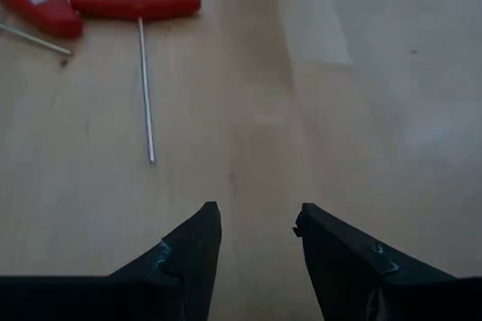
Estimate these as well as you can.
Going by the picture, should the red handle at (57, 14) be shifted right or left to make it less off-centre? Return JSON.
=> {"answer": "right"}
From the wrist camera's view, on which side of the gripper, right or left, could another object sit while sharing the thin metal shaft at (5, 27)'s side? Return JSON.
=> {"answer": "left"}
